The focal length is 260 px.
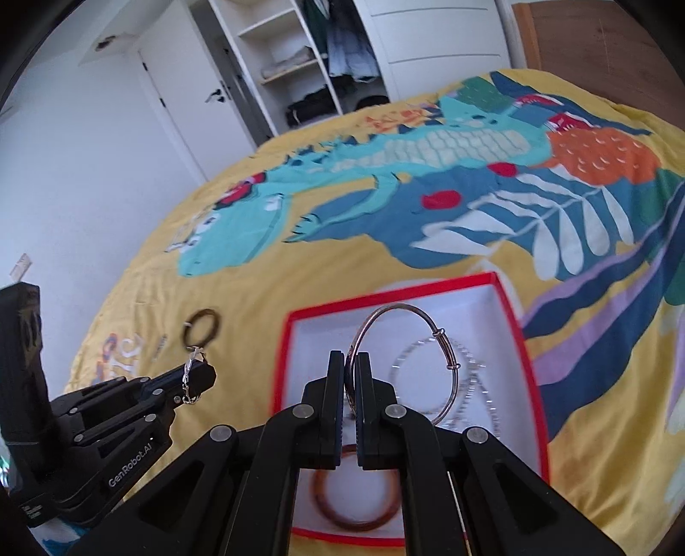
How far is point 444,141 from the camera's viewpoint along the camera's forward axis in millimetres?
478

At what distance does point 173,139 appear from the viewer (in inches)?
66.13

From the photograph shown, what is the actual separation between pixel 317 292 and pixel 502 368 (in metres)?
0.220

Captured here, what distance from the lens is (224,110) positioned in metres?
1.336

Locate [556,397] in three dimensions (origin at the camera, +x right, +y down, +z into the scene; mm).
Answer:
(166, 84, 150)

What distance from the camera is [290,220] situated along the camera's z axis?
1.509ft

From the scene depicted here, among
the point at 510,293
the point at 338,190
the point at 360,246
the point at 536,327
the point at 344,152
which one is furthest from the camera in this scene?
the point at 344,152

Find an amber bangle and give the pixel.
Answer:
(330, 509)

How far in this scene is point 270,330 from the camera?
0.309 metres

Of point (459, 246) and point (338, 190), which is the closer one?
point (459, 246)

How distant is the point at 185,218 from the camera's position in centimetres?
78.9

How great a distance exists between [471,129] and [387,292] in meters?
0.544

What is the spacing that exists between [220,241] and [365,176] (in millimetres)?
334

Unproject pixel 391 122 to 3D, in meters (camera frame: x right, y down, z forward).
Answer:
(0.132, -0.524, 0.691)

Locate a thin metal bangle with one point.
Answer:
[424,321]

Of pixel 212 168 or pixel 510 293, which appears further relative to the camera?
pixel 212 168

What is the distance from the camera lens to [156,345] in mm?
377

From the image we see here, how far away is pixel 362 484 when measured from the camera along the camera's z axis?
0.167 metres

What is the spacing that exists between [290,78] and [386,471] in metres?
1.949
